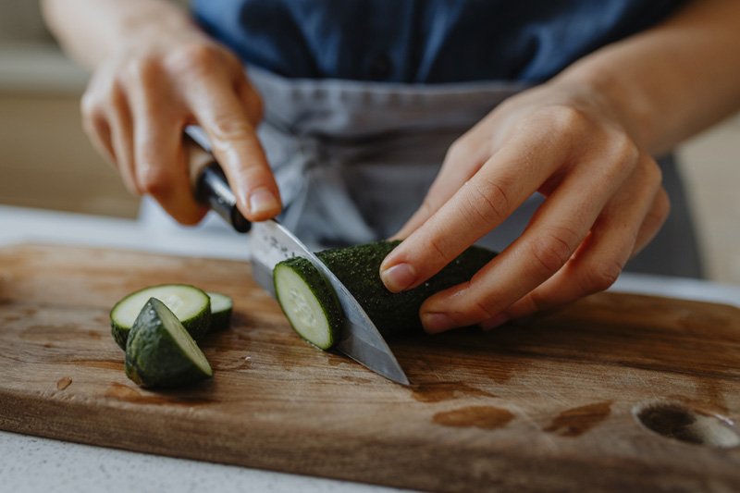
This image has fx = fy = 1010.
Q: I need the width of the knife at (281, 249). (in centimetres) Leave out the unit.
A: 3.3
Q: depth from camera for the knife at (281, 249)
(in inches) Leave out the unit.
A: 22.1
